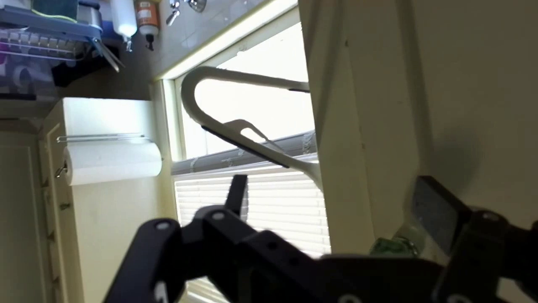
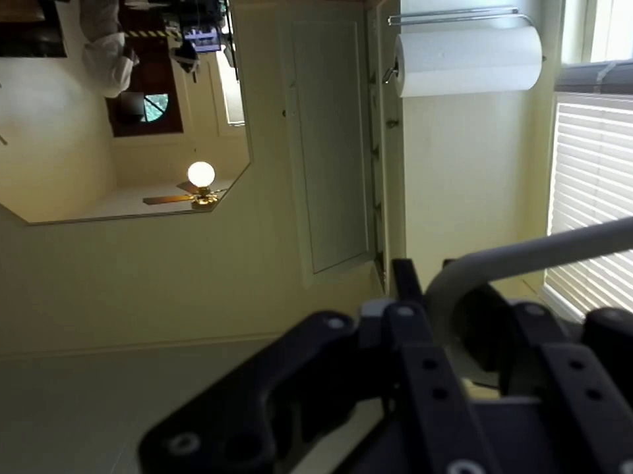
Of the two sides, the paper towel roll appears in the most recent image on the right.
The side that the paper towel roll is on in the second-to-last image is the left.
